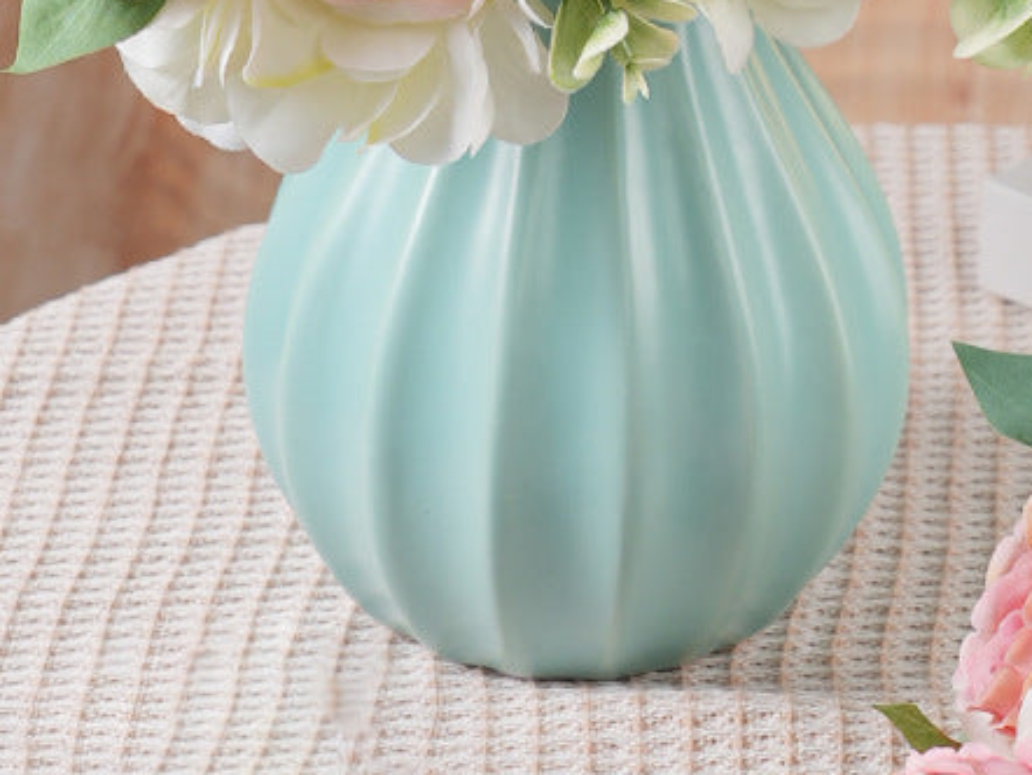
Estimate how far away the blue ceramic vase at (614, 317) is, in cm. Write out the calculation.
Endpoints: (241, 354), (907, 354)
Real span ≈ 14.1 cm
Apparent span = 907 - 241 = 666 px
Focal length ≈ 5540 px
Depth = focal length · real span / apparent span = 5540 · 14.1 / 666 = 117.3 cm
